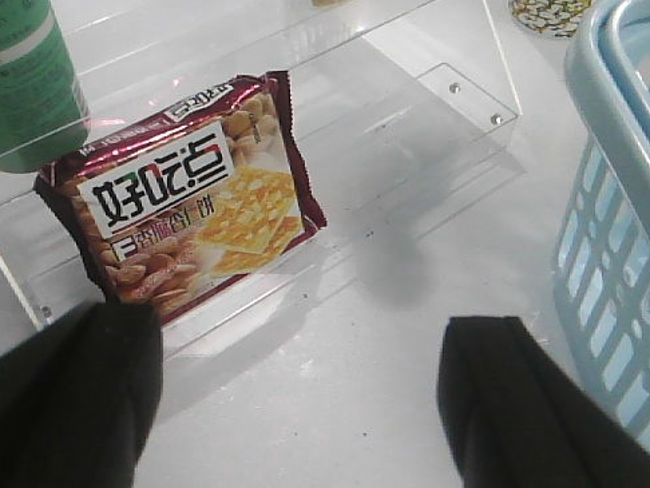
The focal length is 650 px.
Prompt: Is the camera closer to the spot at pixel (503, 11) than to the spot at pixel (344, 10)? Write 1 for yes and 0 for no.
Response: 0

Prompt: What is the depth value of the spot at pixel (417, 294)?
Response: Approx. 42.7cm

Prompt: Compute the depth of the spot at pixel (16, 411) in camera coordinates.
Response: Approx. 8.1cm

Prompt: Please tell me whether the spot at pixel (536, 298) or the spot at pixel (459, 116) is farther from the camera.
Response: The spot at pixel (459, 116)

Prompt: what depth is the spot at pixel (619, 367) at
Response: Approx. 33.9cm

